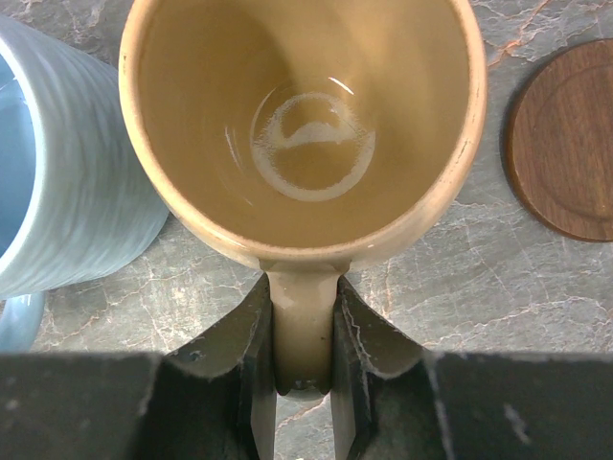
the tan cup at [302, 125] camera depth (cm) = 15.9
the surface at [157, 79] camera depth (cm) = 10.3
the surface at [194, 129] camera depth (cm) = 12.1
the surface at [26, 225] camera depth (cm) = 10.9
